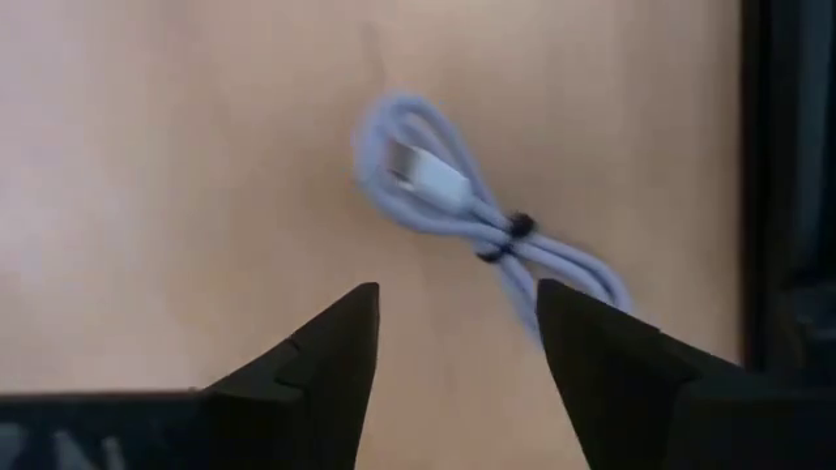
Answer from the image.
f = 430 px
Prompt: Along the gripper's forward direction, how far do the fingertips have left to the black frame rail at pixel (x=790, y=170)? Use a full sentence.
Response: The gripper's remaining advance to be level with the black frame rail at pixel (x=790, y=170) is 38 millimetres.

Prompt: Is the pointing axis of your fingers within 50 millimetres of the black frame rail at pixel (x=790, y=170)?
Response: No.

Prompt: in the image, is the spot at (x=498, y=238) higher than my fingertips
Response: Yes.

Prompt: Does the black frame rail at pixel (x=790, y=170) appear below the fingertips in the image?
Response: No.

